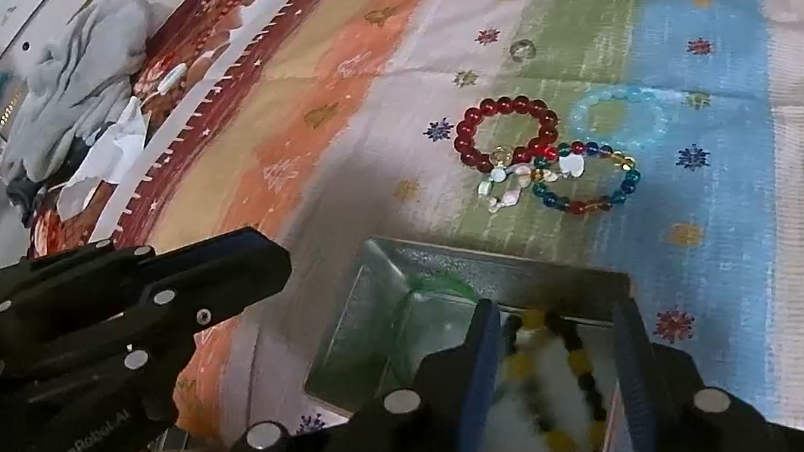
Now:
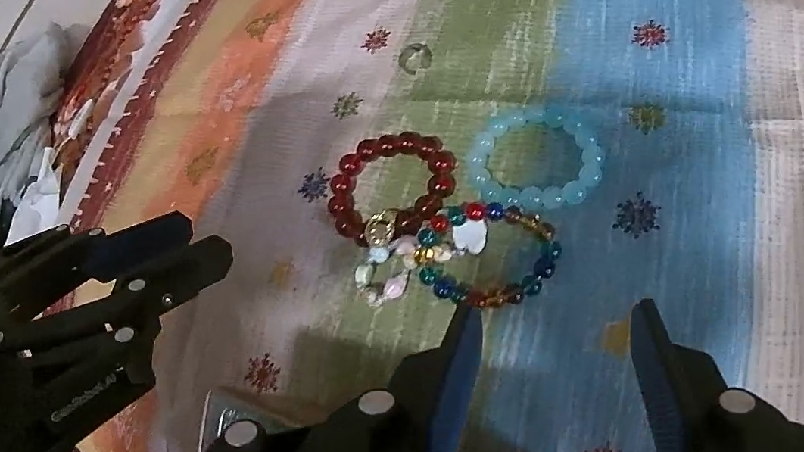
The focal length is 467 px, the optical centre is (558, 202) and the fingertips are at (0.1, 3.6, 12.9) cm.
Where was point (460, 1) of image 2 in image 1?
[556, 14]
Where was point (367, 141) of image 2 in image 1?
[488, 100]
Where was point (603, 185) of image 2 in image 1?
[668, 138]
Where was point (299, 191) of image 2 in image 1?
[424, 133]
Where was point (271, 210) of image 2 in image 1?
[396, 147]
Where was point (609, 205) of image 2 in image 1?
[673, 151]
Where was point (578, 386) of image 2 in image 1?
[653, 266]
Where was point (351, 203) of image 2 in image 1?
[473, 143]
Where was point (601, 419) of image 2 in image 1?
[670, 289]
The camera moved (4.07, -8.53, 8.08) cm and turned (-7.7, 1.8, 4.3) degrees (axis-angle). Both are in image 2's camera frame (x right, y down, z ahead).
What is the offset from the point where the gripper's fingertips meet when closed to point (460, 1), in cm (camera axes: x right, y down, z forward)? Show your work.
Same point in image 1: (556, 14)
Lens distortion: too large to triangulate
Depth by eye ≈ 30.7 cm
Right of the camera ≈ -7.0 cm
Down from the camera ≈ -14.5 cm
From the fingertips = (right, down, depth) - fingertips = (-7.0, -14.5, 30.7) - (0.1, 3.6, 12.9) = (-7.1, -18.1, 17.8) cm
Between the fingers? no
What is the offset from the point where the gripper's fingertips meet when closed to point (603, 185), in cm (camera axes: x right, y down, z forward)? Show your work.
Same point in image 1: (668, 138)
Lens distortion: small
Without the rotation = (668, 138) rotated by (7.7, -1.8, -4.3) degrees = (648, 65)
Parallax in y = 65 - 185 = -120 px
Pixels from centre = 65 - 202 = -137 px
Depth = (focal length × move down - pixels from centre × move ahead) / parallax = (467 × (-8.53) - (-137) × 8.08) / (-120) = (-3983.51 - (-1106.96)) / (-120) = -2876.55 / (-120) = 24.0 cm
Right of the camera = (x - centre x) × depth / focal length = (603 - 558) × 24.0 / 467 = 2.3 cm
Down from the camera = (y - centre y) × depth / focal length = (185 - 202) × 24.0 / 467 = -0.9 cm
From the fingertips = (right, down, depth) - fingertips = (2.3, -0.9, 24.0) - (0.1, 3.6, 12.9) = (2.2, -4.5, 11.1) cm
Between the fingers? no
